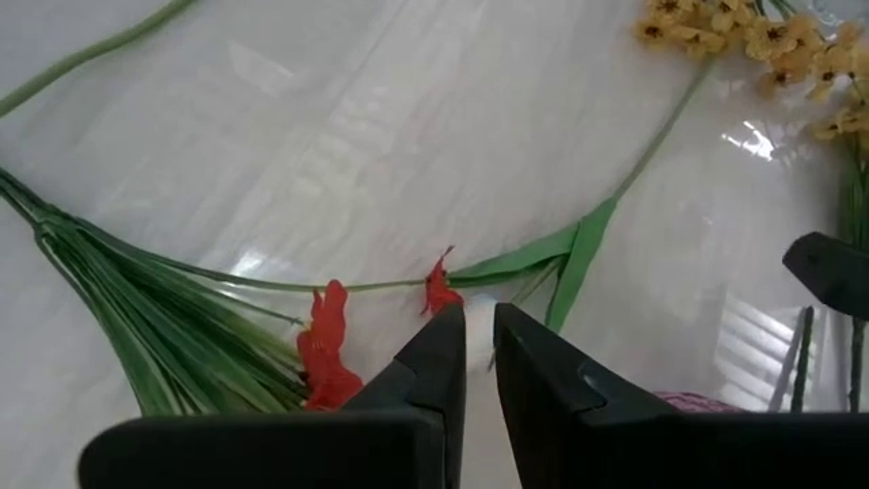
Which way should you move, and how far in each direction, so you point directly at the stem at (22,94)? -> Left: 19.9 centimeters, up: 5.4 centimeters
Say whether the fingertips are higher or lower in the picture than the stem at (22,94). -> Lower
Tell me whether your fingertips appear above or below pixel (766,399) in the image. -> Above
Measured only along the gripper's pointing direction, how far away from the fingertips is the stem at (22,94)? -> 11.2 centimeters
